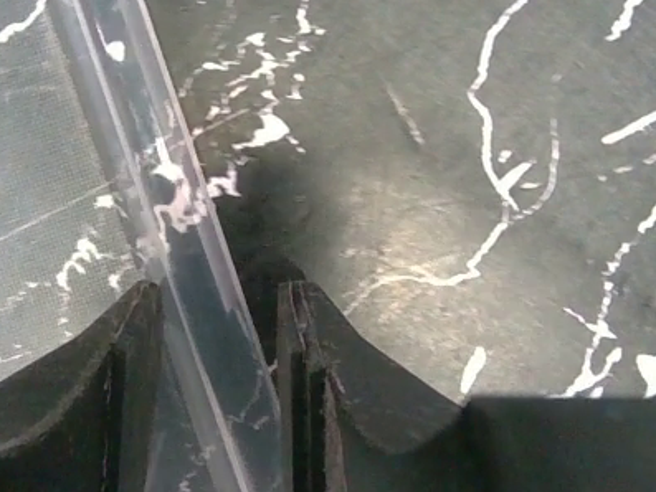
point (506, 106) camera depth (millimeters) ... 154
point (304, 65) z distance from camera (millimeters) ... 150
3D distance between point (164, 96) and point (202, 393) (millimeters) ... 64
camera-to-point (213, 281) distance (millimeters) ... 152
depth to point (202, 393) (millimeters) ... 154
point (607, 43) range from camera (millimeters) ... 155
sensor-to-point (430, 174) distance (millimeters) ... 154
